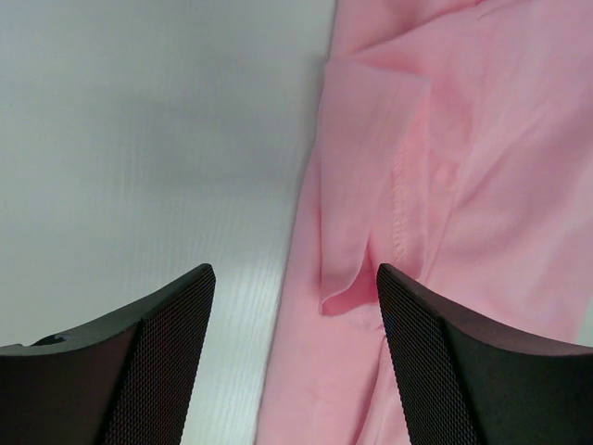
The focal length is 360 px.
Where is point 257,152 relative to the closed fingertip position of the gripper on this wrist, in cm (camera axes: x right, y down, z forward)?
(-2.0, -5.7, 4.1)

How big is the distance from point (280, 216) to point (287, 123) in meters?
0.05

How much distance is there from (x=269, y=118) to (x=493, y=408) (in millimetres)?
160

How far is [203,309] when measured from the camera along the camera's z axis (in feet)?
0.44

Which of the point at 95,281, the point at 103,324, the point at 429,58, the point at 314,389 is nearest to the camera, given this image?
the point at 103,324

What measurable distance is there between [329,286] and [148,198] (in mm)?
107

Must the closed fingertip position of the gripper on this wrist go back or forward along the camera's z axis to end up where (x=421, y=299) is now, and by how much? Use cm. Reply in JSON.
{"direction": "back", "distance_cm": 4.8}

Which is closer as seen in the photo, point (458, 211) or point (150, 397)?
point (150, 397)

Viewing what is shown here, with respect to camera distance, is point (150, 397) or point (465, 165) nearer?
point (150, 397)

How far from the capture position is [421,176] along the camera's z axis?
0.20 m

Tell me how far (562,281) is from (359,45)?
0.616 feet

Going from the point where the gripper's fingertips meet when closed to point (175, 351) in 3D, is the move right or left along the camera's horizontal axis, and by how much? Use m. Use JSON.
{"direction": "left", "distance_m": 0.034}

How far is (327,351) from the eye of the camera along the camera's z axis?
0.22 m

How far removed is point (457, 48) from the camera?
17.7cm

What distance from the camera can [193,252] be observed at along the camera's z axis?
0.664 ft

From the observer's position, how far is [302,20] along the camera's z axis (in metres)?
0.18

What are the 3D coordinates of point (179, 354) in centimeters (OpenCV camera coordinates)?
(-3.6, 3.8, 10.8)

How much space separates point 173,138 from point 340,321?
13.7 centimetres

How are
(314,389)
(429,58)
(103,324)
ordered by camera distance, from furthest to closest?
(314,389) > (429,58) > (103,324)

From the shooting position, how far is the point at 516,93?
18.8 centimetres

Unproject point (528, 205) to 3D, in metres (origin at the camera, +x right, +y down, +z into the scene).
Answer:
(0.132, -0.013, 0.206)

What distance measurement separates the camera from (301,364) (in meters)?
0.22

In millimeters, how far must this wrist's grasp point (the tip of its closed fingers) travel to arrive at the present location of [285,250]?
56

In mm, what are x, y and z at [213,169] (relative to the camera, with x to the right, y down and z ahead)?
(-45, -31, 192)

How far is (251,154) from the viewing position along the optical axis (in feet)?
0.63

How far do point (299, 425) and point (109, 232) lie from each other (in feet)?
0.55

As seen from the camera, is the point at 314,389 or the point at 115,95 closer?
the point at 115,95
